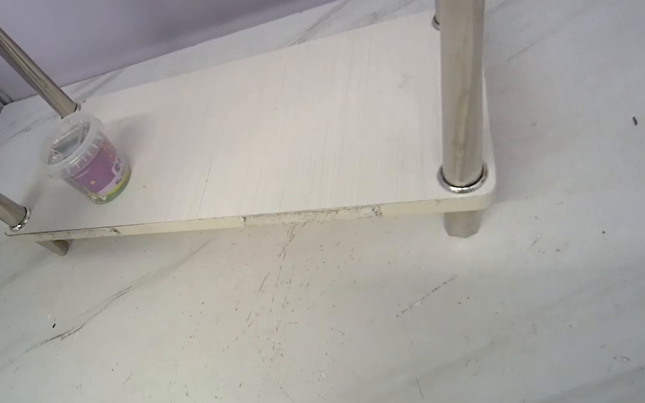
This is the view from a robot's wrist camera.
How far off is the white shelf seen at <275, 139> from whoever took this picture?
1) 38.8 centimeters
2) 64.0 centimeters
1
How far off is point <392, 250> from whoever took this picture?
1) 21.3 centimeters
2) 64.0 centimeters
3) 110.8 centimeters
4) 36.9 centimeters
4
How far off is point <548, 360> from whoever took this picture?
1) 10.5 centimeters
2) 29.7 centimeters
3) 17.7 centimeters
2
